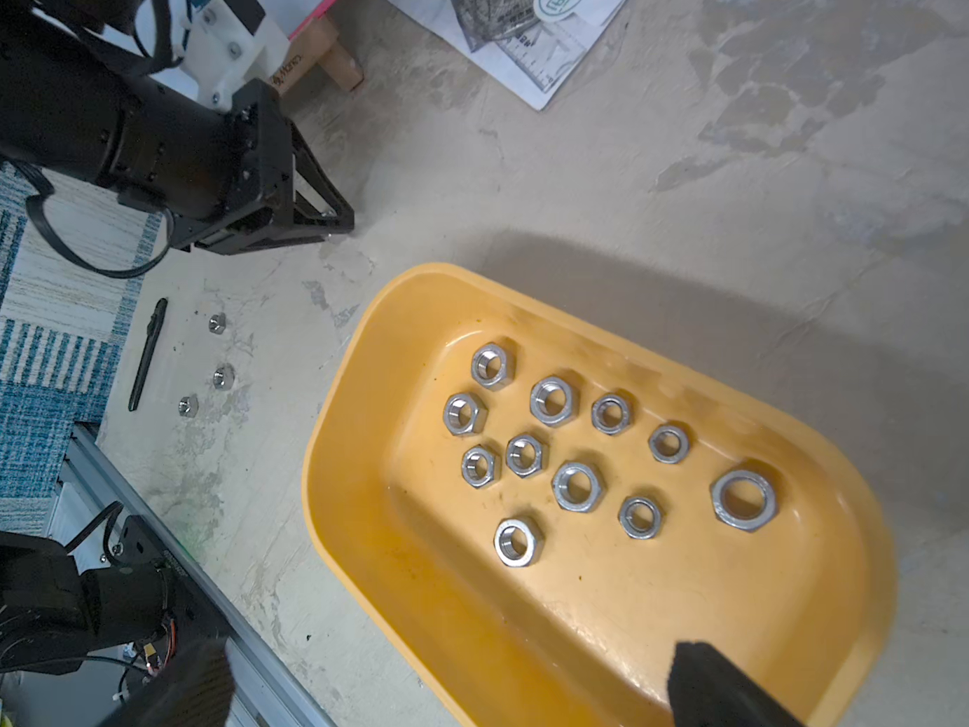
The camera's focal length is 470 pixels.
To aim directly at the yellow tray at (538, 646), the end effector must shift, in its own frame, down.
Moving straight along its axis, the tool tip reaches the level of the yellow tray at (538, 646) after 10.9 cm.
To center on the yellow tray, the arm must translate right.
